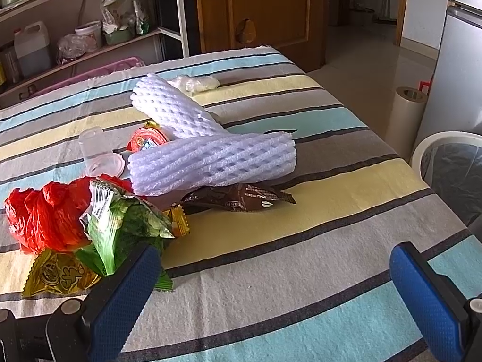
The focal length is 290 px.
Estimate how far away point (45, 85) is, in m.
0.932
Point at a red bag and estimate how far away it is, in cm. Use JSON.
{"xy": [44, 216], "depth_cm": 14.2}
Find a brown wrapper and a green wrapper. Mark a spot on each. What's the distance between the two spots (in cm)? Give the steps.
Brown wrapper: at (240, 198), depth ≈ 20.5 cm
Green wrapper: at (124, 233), depth ≈ 13.4 cm
Offset in the image plane ≈ 5.5 cm
Depth offset = 20.5 - 13.4 = 7.1 cm
Total distance = √(offset in the image plane² + depth offset²) = √(5.5² + 7.1²) = 9.0 cm
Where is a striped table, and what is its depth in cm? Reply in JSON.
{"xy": [280, 304], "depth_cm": 15.4}
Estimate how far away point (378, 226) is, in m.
0.197
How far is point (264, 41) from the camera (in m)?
1.377
